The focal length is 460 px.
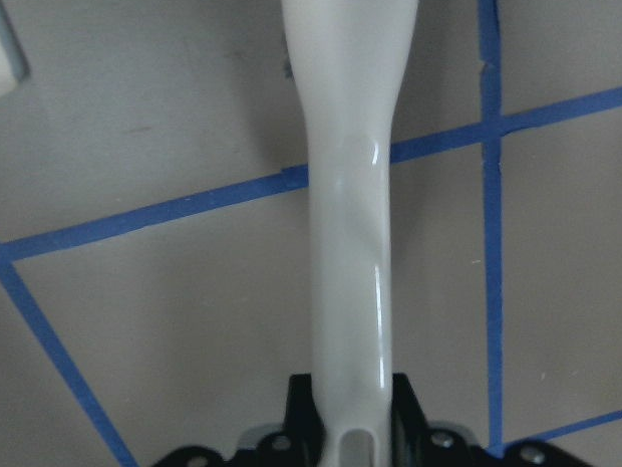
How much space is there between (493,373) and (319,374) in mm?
210

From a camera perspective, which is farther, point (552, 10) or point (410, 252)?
point (410, 252)

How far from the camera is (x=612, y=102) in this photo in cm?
22.3

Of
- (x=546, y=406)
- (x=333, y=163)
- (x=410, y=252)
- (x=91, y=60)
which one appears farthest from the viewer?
(x=546, y=406)

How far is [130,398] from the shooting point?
0.866 feet

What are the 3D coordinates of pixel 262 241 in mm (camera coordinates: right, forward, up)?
(-24, 230, -4)

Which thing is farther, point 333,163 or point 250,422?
point 250,422

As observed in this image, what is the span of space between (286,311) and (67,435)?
14.9cm

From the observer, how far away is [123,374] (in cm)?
25.6

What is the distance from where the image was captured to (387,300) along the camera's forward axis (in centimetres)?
12.7

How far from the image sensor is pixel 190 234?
223 mm

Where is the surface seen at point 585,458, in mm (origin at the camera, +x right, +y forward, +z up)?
(217, 361, -178)

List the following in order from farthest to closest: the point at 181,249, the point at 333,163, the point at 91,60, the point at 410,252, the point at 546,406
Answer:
the point at 546,406 → the point at 410,252 → the point at 181,249 → the point at 91,60 → the point at 333,163

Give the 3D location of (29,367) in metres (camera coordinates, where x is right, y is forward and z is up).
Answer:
(-0.147, 0.244, -0.070)

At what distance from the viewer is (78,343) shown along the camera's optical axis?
0.242 m

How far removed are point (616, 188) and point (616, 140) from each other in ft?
0.094

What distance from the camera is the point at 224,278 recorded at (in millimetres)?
237

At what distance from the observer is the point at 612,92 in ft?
0.723

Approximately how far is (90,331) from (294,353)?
10.9cm

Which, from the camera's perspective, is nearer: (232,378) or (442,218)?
(442,218)

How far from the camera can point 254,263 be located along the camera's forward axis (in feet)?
0.772

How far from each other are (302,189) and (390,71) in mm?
106

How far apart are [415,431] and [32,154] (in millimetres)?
183
